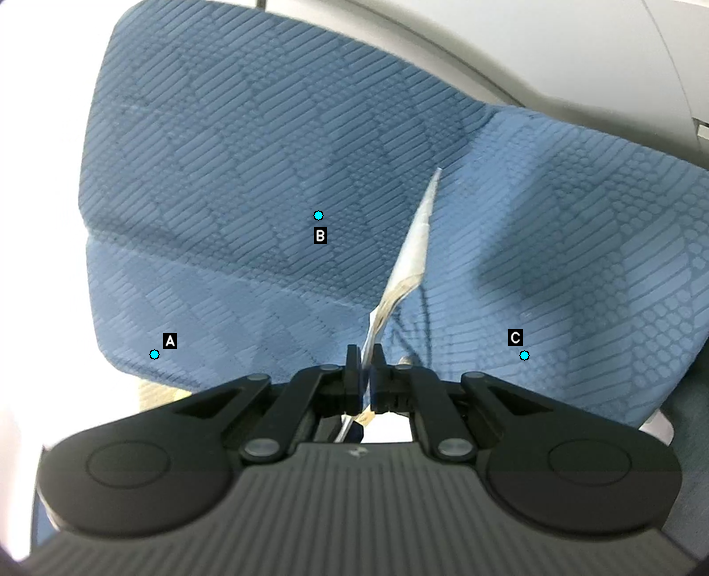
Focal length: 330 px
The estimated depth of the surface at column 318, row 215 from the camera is 425 millimetres.
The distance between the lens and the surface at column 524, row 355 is 280 millimetres.
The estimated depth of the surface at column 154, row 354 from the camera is 531 millimetres.
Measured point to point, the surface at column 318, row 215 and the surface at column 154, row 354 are 425 millimetres apart.
